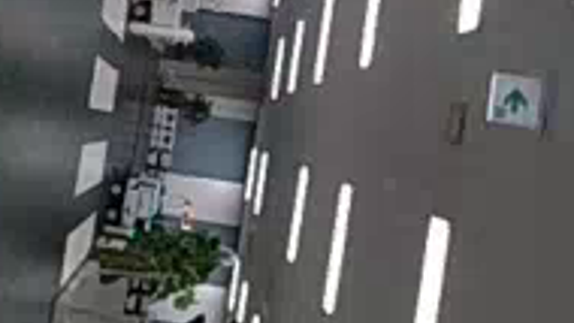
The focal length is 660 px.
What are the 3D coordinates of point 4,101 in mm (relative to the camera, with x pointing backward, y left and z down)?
(-3590, 1638, -345)

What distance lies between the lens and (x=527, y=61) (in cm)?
352.1

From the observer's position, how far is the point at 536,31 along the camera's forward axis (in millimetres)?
3466

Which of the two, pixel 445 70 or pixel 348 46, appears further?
pixel 348 46

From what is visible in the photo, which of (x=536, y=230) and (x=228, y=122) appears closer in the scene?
(x=536, y=230)

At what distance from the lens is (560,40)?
127.08 inches

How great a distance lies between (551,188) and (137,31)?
6.70 m

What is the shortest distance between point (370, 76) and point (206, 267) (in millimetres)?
4236

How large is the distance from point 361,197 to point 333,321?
1.21 metres

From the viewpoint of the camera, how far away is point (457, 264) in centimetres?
401.6

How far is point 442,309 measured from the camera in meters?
4.11

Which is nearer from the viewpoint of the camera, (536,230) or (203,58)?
(536,230)

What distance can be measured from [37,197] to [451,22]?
126.50 inches

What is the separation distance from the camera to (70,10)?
16.255 feet

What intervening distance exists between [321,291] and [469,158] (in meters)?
3.43

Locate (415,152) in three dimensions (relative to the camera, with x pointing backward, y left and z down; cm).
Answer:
(-493.5, -88.3, -7.8)

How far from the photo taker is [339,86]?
769.3 centimetres

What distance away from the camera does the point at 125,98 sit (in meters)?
9.06

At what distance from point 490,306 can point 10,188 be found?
2.85 m

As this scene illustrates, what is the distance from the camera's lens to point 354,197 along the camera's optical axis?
6344 millimetres

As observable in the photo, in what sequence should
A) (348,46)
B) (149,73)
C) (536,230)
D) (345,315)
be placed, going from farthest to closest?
(149,73) → (348,46) → (345,315) → (536,230)

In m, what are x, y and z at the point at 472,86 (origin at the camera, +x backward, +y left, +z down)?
(-4.145, -1.078, -0.462)

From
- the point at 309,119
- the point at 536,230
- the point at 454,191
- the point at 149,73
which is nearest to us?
the point at 536,230
